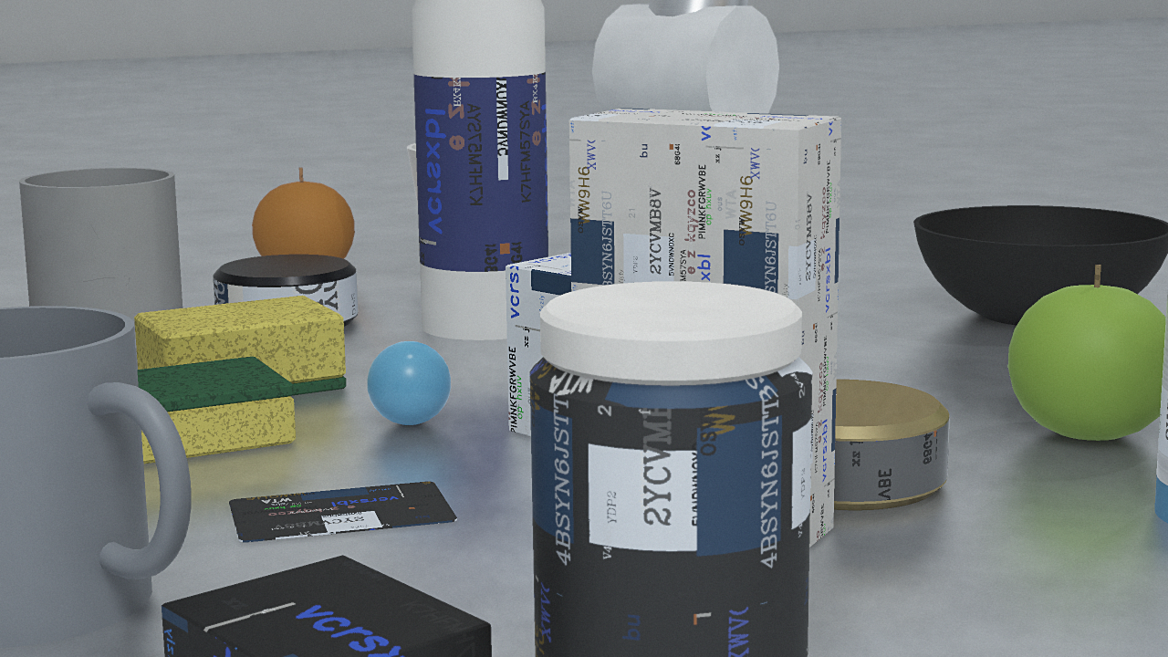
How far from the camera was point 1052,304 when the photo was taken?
0.797 meters

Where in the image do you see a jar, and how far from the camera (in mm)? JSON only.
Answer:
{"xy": [671, 473], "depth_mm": 487}

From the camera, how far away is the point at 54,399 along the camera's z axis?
0.578m

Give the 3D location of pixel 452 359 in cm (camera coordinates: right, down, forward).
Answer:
(-7.2, 1.7, 97.8)

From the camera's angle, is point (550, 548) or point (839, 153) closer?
point (550, 548)

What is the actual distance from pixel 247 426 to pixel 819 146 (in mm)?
310

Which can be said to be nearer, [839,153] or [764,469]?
[764,469]

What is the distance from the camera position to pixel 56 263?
0.993m

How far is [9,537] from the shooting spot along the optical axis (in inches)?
22.86

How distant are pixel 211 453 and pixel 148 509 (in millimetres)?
78

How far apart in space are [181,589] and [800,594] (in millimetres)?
240

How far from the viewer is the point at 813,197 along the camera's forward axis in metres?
0.641

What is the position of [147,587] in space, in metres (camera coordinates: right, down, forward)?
(-0.154, 0.091, 0.627)

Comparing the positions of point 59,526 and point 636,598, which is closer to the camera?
point 636,598

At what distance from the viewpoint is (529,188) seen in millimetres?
1018

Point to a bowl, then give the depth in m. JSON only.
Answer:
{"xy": [1036, 268], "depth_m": 0.995}

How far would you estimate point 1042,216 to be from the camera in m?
1.128

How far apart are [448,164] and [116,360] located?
16.89 inches

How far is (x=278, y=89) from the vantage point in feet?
8.882
